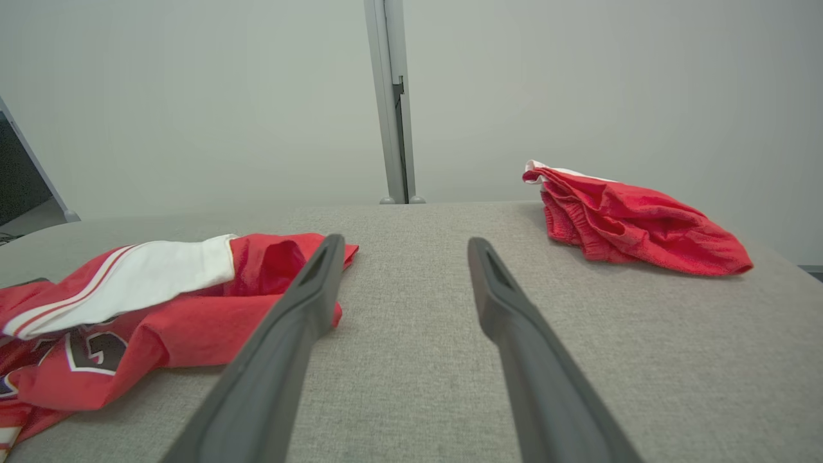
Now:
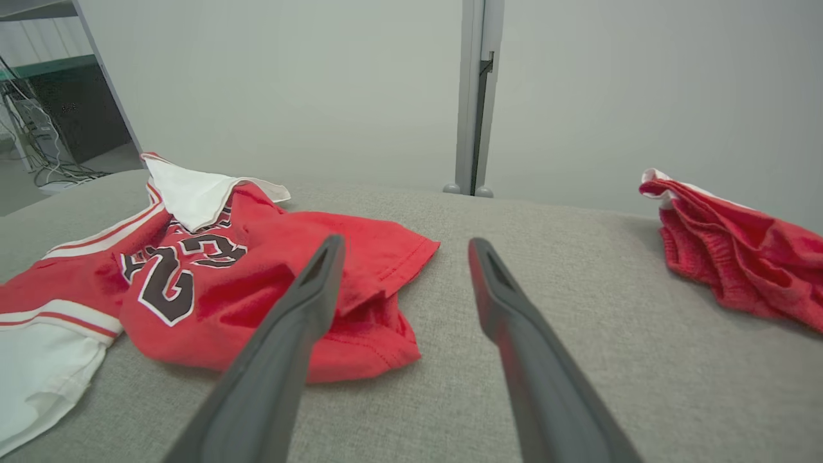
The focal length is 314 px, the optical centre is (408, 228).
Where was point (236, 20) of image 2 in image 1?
[153, 66]
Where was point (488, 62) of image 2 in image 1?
[399, 85]
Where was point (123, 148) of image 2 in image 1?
[43, 207]
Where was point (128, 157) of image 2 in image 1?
[50, 215]
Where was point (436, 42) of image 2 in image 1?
[350, 71]
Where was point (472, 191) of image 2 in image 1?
[406, 201]
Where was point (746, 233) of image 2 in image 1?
[591, 199]
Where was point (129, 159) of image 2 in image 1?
[52, 217]
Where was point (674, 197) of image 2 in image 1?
[544, 180]
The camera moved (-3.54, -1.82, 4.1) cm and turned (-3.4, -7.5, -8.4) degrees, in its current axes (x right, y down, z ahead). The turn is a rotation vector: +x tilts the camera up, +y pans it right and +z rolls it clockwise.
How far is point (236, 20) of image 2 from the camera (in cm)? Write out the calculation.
Match in image 1: (153, 66)
Lens distortion: small
Without the rotation = (153, 66) rotated by (3.4, 7.5, 8.4) degrees = (233, 26)
Parallax in y = 26 - 20 = 6 px, too small to triangulate
Depth by eye ≈ 63.0 cm
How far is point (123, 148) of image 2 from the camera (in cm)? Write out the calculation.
Match in image 1: (43, 207)
Lens distortion: too large to triangulate
Depth by eye ≈ 172.0 cm
